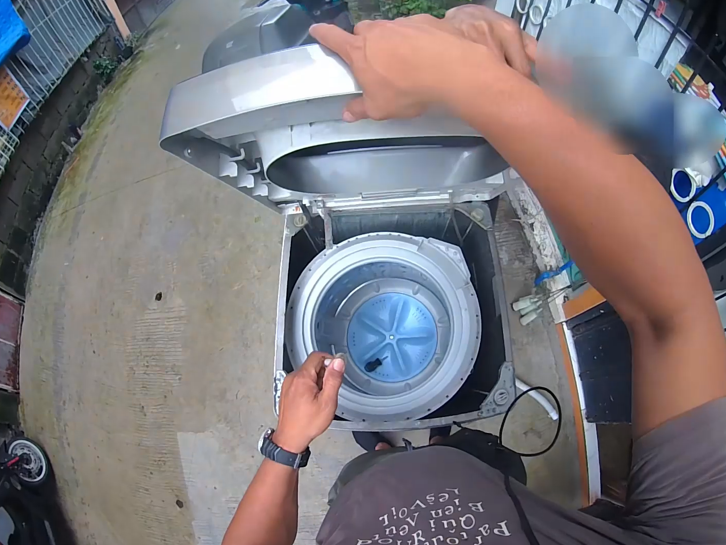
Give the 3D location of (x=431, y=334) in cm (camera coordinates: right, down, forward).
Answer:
(25.0, 22.7, 112.7)

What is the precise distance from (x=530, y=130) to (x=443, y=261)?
24.18 inches

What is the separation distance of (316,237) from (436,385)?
497 mm

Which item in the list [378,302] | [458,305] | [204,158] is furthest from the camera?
[378,302]

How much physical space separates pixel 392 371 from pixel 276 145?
92.2 centimetres

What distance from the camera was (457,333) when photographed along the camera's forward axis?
71.3 centimetres

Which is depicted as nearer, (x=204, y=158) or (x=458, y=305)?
(x=204, y=158)

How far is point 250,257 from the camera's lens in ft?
5.375

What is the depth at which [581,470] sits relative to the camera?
3.505ft

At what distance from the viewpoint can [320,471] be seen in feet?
4.039

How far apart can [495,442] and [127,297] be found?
202.8 cm

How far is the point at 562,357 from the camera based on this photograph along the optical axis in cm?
129.2

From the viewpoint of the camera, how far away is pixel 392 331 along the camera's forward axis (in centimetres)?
116.1

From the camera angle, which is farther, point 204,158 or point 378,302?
point 378,302

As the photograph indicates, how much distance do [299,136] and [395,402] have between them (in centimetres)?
60.1

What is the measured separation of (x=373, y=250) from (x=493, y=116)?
654mm

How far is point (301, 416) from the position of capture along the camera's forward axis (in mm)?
360

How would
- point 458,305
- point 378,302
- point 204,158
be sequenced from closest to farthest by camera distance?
1. point 204,158
2. point 458,305
3. point 378,302

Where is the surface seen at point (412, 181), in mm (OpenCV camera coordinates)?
(102, -190, 641)

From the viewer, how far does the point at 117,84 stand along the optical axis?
241.9 centimetres

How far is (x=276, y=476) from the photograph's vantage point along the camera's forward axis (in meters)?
0.338

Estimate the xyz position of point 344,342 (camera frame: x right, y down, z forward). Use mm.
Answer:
(-70, 257, 1149)
